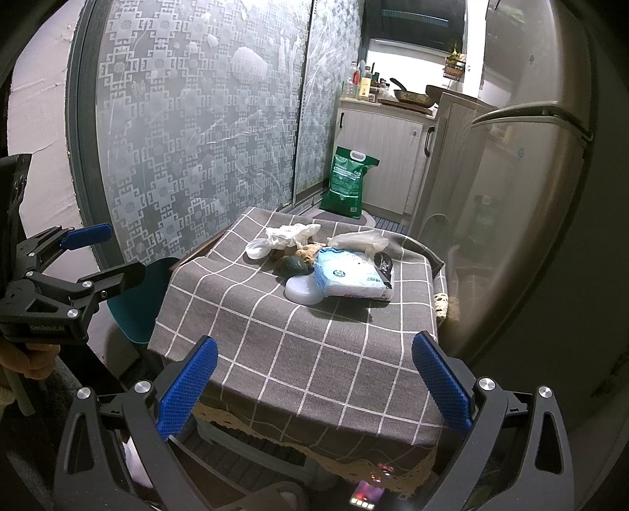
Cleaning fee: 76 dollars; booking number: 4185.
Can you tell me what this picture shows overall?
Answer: A gripper with blue pads reaches toward a small table draped in a grey checked cloth with a few items on it, with a fridge, a patterned glass partition and a kitchen counter behind.
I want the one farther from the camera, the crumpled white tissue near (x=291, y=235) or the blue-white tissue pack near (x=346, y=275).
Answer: crumpled white tissue
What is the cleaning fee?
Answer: 76 dollars
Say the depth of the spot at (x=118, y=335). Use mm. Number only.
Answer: 464
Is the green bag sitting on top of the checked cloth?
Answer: No, it is standing on the floor by the kitchen cabinet.
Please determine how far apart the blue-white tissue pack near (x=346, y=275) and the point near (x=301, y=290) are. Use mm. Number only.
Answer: 49
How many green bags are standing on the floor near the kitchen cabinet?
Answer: Just one.
